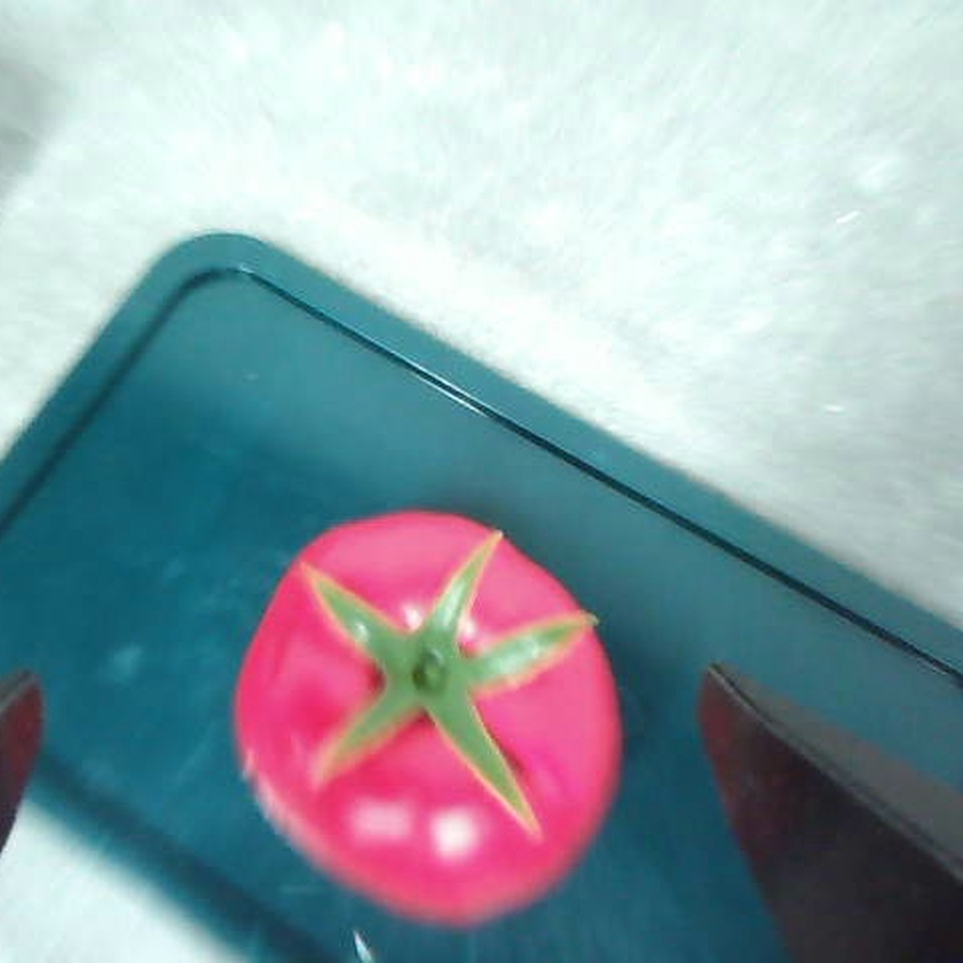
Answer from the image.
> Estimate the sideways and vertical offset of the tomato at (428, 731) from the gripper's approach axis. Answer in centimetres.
right by 0.9; down by 2.9
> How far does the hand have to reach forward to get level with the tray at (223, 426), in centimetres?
13.6
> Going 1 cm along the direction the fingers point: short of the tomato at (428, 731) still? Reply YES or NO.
YES.
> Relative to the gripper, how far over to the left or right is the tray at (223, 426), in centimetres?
left by 4.2
